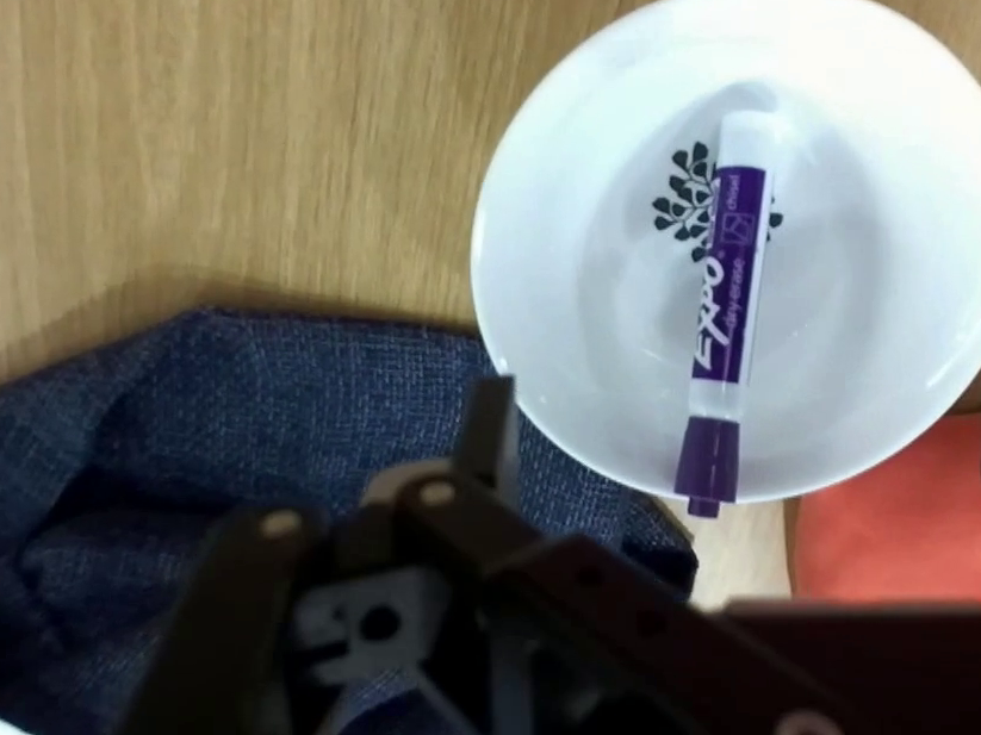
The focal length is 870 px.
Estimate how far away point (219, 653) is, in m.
0.087
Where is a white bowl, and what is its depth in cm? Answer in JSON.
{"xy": [893, 256], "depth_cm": 26.7}
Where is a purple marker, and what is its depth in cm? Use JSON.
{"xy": [750, 129], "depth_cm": 24.8}
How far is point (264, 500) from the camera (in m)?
0.333
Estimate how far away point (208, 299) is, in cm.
30.3
